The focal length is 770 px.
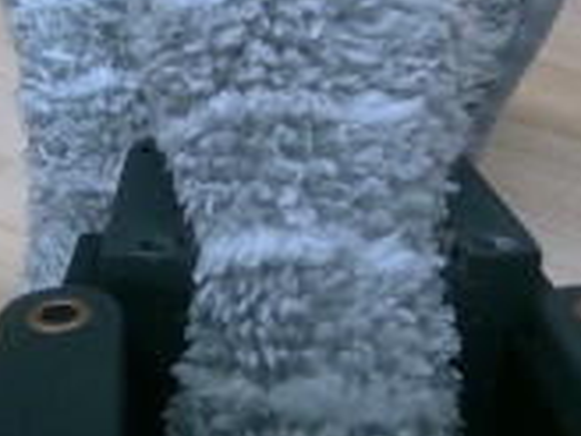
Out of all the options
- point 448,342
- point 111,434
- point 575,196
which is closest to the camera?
point 111,434

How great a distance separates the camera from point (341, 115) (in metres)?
0.076

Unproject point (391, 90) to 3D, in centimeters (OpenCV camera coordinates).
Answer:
(1.0, -1.3, 7.7)

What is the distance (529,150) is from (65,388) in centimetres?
12.8

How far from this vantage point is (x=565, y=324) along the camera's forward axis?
0.074 metres

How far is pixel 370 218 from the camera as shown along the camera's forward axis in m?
0.077

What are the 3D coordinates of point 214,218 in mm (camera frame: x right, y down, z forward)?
(-8, 0, 78)

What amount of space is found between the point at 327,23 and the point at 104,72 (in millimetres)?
36

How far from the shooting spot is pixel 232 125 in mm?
76

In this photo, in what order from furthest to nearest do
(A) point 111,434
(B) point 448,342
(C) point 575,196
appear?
(C) point 575,196
(B) point 448,342
(A) point 111,434

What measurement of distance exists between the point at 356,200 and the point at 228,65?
1.8 cm

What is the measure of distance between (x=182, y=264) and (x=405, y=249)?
2.2 cm

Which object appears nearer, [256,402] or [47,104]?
[256,402]

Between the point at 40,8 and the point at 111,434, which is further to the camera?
the point at 40,8

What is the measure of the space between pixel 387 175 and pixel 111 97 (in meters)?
0.041

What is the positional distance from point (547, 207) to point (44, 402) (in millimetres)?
126

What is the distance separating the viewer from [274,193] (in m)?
0.076

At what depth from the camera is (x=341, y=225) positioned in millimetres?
77

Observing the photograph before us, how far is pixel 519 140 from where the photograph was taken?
0.550 ft

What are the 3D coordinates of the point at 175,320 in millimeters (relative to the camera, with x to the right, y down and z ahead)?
(-12, 10, 78)

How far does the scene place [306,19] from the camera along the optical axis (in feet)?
0.244

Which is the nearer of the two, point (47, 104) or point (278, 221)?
point (278, 221)

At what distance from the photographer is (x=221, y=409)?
0.253ft
